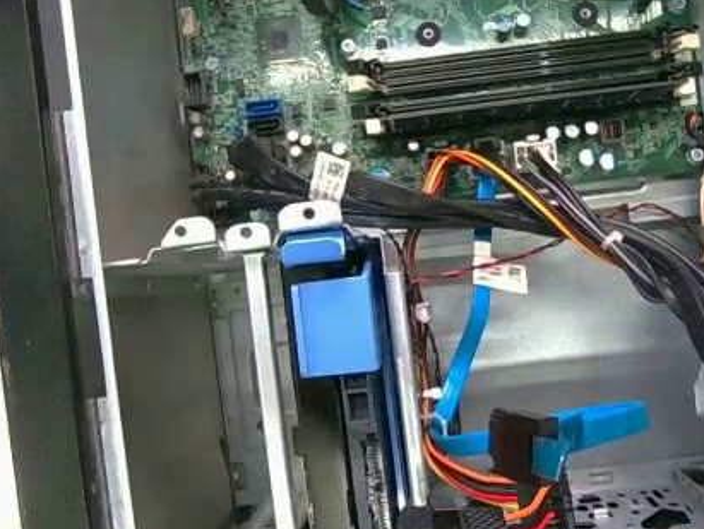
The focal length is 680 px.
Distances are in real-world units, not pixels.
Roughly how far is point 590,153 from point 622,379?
114 millimetres

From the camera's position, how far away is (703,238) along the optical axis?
0.974 feet

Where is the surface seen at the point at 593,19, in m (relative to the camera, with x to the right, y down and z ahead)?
(0.115, -0.117, 0.317)

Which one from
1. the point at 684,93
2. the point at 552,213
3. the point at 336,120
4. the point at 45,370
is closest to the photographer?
the point at 45,370

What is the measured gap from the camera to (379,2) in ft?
1.08

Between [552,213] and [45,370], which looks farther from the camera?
[552,213]

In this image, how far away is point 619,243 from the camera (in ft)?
0.85

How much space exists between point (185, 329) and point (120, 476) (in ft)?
0.42

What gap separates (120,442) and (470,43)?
0.24 meters

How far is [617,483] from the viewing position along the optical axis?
12.87 inches

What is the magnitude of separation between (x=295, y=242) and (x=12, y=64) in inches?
3.36

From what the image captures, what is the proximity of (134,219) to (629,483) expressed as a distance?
261 millimetres

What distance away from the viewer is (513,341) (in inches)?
13.25

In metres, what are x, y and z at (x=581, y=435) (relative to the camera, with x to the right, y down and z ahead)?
(0.061, 0.046, 0.176)

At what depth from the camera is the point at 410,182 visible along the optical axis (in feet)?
1.07

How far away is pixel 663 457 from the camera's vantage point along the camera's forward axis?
32.6 cm

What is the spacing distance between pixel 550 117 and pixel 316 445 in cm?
20.0

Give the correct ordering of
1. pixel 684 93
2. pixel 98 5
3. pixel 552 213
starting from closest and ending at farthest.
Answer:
1. pixel 98 5
2. pixel 552 213
3. pixel 684 93

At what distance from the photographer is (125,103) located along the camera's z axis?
0.25 meters

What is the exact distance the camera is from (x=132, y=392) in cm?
24.2

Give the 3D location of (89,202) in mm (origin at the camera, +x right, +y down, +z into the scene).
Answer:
(-69, -16, 185)

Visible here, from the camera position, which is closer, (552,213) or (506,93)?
(552,213)

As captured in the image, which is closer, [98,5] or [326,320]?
[326,320]
